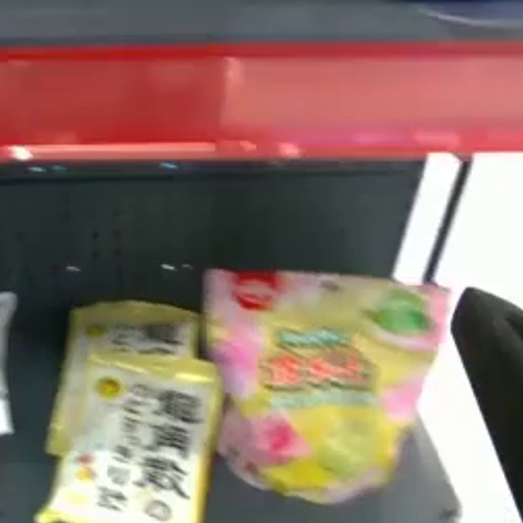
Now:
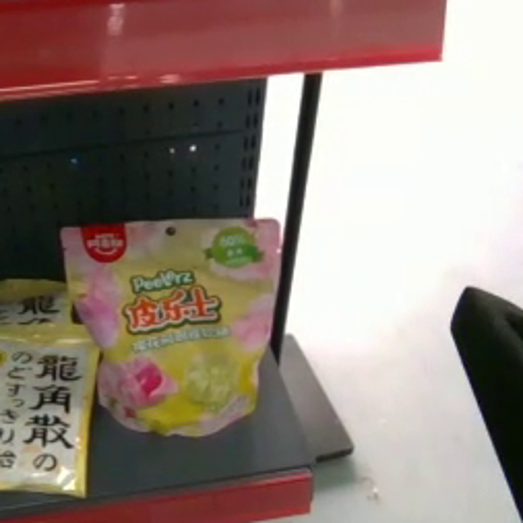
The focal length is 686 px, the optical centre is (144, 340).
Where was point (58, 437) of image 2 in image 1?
[174, 484]
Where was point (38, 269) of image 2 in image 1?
[163, 294]
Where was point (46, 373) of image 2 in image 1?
[164, 410]
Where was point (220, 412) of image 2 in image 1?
[349, 481]
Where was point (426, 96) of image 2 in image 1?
out of view
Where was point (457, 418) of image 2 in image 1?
out of view
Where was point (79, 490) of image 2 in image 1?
out of view
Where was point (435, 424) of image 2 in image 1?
out of view
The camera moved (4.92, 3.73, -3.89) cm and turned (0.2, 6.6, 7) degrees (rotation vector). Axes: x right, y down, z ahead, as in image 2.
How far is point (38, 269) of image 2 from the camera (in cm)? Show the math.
Match in image 1: (163, 294)
Lens distortion: small
Corrected for the turn = (163, 294) rotated by (-0.2, -6.6, -7) degrees = (78, 299)
Shift in x = 78 − 38 = 40 px
Pixels from centre = 78 − 144 = -66 px
Depth = (focal length × move right − pixels from centre × move ahead) ÷ shift = (686 × 4.92 − (-66) × (-3.89)) ÷ 40 = (3375.12 − 256.74) ÷ 40 = 3118.38 ÷ 40 = 78.0 cm
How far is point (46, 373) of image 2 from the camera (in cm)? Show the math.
Match in image 1: (164, 410)
Lens distortion: small
Corrected for the turn = (164, 410) rotated by (-0.2, -6.6, -7) degrees = (94, 414)
Shift in x = 94 − 46 = 48 px
Pixels from centre = 94 − 144 = -50 px
Depth = (focal length × move right − pixels from centre × move ahead) ÷ shift = (686 × 4.92 − (-50) × (-3.89)) ÷ 48 = (3375.12 − 194.5) ÷ 48 = 3180.62 ÷ 48 = 66.3 cm
